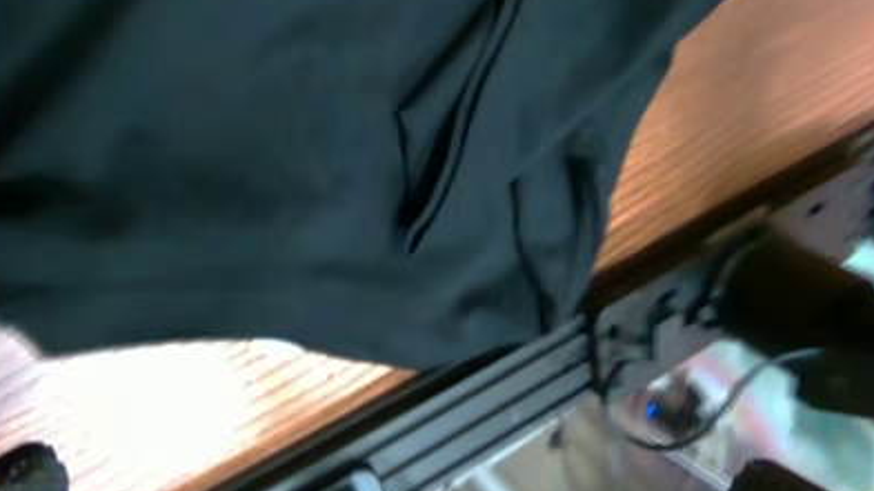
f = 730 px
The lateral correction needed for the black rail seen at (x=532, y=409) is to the right.
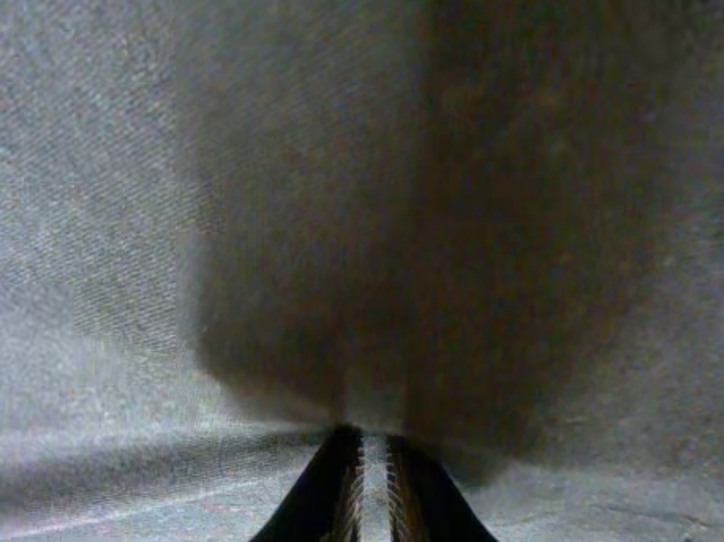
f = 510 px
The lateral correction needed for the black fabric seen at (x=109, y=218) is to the left.
